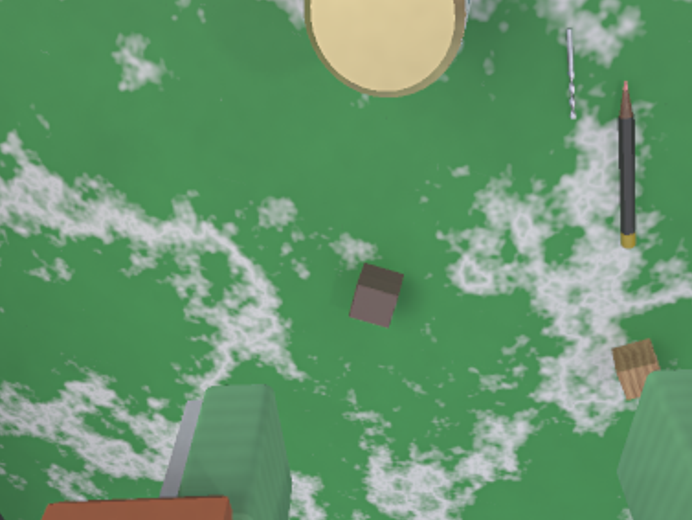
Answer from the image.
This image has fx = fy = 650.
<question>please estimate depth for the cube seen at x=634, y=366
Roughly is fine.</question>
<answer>44 centimeters</answer>
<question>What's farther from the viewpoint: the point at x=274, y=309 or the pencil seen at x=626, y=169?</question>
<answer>the point at x=274, y=309</answer>
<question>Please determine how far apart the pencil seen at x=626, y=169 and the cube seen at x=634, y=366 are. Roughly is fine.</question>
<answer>15 centimeters</answer>
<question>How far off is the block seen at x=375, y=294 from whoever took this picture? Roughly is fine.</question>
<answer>45 centimeters</answer>
